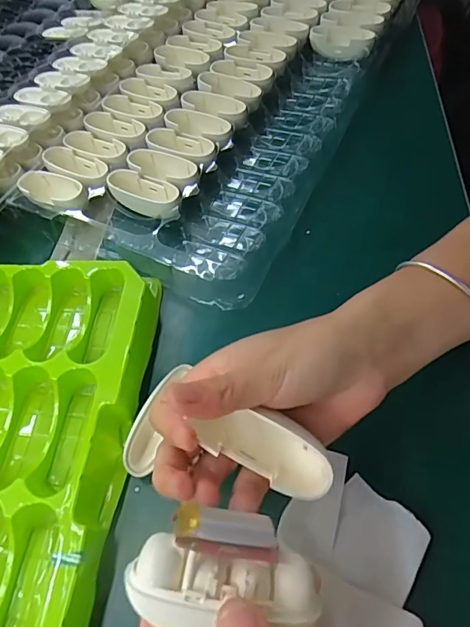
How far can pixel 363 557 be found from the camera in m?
0.249

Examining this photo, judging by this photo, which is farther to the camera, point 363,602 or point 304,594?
point 363,602

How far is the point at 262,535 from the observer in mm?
173

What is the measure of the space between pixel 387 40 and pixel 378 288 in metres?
0.400

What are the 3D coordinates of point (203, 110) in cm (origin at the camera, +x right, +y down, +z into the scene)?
(-3.0, -19.5, 41.9)

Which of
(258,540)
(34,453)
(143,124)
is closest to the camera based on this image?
(258,540)

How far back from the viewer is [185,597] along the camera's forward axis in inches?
6.49

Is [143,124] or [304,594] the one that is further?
[143,124]

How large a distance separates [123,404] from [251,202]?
0.641 feet

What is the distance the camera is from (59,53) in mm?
466

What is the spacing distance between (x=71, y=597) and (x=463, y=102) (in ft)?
4.867

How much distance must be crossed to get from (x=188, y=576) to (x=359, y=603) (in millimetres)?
109

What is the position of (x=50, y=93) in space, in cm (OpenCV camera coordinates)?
(-18.4, -21.9, 42.8)

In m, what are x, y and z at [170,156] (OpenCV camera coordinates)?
(-0.058, -0.140, 0.392)

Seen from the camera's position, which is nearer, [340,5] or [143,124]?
[143,124]

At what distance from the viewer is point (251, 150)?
0.420 m

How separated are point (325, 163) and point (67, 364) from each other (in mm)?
274

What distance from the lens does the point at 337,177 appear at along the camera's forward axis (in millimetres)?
413

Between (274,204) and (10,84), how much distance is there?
0.322 m

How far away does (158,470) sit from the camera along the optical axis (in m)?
0.219

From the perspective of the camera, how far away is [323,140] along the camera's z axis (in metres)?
0.411

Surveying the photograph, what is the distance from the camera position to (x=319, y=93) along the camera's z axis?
0.448 meters

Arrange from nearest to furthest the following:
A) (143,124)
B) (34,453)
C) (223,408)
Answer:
(223,408)
(34,453)
(143,124)
